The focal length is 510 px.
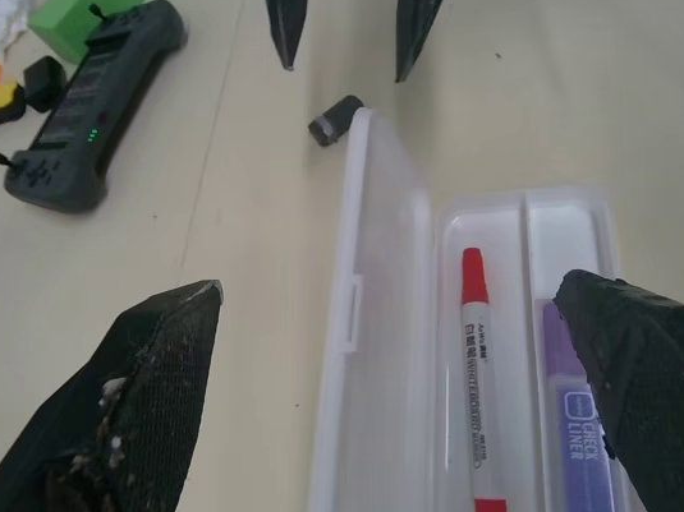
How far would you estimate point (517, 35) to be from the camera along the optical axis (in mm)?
328

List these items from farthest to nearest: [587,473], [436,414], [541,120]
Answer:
[541,120] > [436,414] > [587,473]

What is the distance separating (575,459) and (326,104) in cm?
27.4

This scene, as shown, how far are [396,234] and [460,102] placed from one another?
0.440 ft

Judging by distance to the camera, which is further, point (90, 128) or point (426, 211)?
point (90, 128)

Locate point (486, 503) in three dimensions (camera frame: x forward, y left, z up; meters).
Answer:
(0.212, -0.061, -0.105)

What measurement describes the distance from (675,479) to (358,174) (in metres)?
0.142

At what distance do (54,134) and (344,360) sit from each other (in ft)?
1.267

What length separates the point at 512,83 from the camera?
313mm

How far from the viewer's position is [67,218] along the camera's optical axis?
41.9 cm

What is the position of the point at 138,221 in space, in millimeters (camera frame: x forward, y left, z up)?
(385, 155, 26)

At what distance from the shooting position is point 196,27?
47.9 centimetres

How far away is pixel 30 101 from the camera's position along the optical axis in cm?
49.4

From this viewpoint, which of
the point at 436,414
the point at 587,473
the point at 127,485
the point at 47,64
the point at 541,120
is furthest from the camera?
the point at 47,64

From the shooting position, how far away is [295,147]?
14.06 inches

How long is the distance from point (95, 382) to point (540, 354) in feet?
0.696

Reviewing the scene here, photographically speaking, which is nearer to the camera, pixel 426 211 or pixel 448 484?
pixel 448 484

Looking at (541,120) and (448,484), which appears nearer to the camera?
(448,484)

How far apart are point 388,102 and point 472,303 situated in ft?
0.532

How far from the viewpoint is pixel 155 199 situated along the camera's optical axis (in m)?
0.390

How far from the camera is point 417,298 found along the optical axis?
0.254m

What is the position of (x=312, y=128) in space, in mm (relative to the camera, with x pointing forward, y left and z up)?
(338, 20, 86)

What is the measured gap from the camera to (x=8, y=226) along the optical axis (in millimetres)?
443
